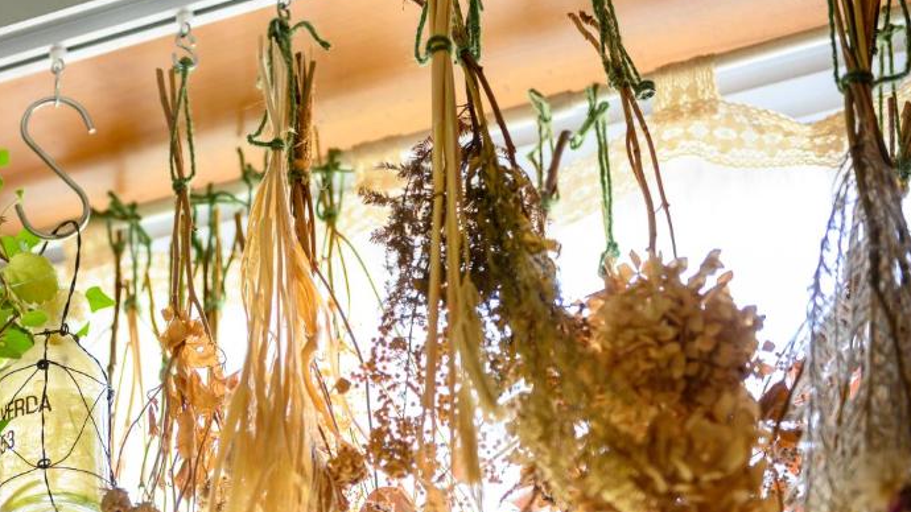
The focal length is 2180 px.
What is the longest measurement of the green twine @ (602,170)?
A) 0.4 ft B) 0.6 ft
Answer: A)
Does the wire jar hanger fit in 0.08 ft of space side to side?
A) Yes B) No
Answer: B)
Please give distance of the green twine @ (602,170) from the glass jar @ (53,437).
A) 0.1 ft B) 1.1 ft C) 0.3 ft D) 0.5 ft
Answer: B)
